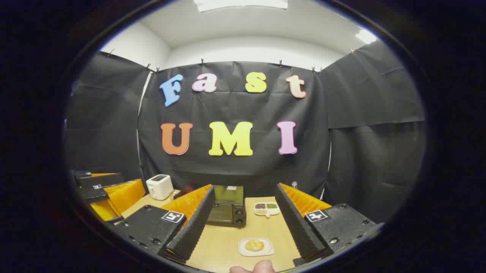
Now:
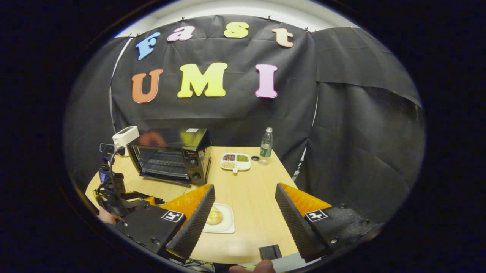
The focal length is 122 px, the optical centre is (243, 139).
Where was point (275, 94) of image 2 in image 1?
[295, 150]
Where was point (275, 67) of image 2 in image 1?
[294, 123]
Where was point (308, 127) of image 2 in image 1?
[325, 172]
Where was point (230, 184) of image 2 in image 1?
[265, 225]
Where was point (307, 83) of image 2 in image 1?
[320, 132]
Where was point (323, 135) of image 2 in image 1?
[337, 176]
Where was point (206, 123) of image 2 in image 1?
[236, 178]
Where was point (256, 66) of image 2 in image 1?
[277, 124]
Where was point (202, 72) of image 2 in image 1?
[231, 132]
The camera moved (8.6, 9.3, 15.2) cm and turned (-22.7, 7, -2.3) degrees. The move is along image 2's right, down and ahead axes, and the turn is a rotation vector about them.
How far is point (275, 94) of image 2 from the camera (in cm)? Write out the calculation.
Same point in image 1: (295, 150)
Lens distortion: too large to triangulate
Estimated depth ≈ 81.0 cm
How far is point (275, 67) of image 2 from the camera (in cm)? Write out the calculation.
Same point in image 1: (294, 123)
Lens distortion: too large to triangulate
Estimated depth ≈ 74.1 cm
